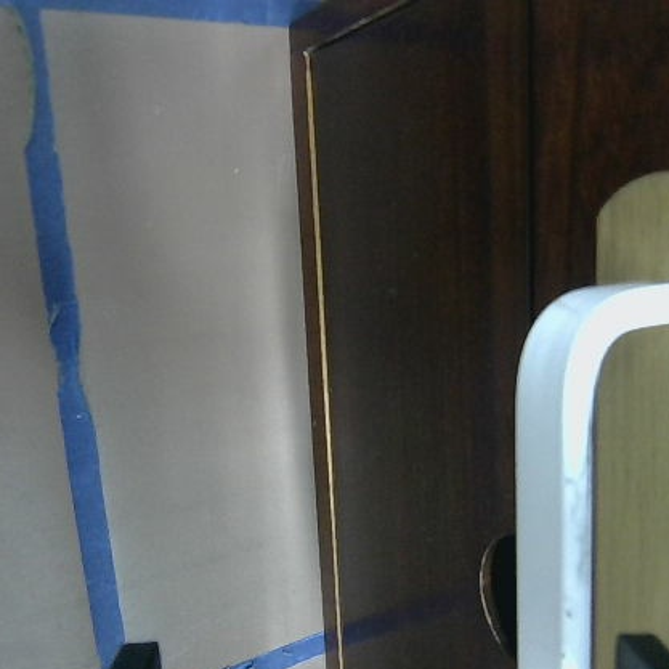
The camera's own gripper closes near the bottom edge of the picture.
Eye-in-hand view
Prompt: With depth held fixed, what translation aligns the gripper with the white handle? Report lengths in centimeters. Digits only. Positive means right and down.
Response: (3.4, -6.9)

